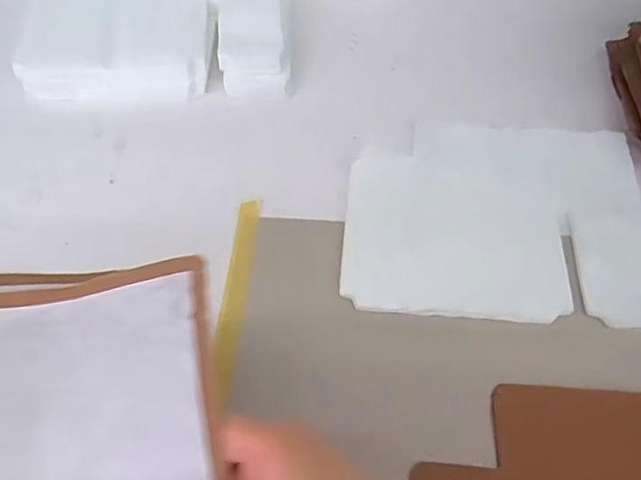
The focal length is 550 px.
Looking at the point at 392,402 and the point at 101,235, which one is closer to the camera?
the point at 392,402

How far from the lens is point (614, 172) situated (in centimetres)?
45.0

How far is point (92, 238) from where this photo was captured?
422mm

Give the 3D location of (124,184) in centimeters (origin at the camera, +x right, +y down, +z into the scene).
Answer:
(-16.0, -4.6, 45.5)

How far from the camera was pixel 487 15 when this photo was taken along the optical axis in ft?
1.957

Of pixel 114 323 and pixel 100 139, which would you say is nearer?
pixel 114 323

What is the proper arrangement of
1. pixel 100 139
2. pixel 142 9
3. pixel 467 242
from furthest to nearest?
pixel 142 9 → pixel 100 139 → pixel 467 242

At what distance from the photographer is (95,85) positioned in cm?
48.9

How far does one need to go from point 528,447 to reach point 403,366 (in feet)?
0.293

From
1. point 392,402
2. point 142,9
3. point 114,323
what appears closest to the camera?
point 114,323

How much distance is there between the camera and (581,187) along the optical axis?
444 millimetres

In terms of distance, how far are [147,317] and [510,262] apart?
267 millimetres

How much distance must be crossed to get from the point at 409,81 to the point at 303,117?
113 mm

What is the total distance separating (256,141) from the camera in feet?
1.566

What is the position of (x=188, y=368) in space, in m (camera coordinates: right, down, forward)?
(-0.059, 0.057, 0.251)

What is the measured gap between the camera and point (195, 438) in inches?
9.59

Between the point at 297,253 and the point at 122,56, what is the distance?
0.255 m

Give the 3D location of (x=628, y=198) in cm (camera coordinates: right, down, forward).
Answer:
(25.0, -3.3, 43.8)

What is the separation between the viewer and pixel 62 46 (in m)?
0.498

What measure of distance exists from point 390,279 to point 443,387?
82mm

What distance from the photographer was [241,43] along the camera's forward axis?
504mm

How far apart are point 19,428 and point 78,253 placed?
0.594 feet

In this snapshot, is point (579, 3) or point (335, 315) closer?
point (335, 315)
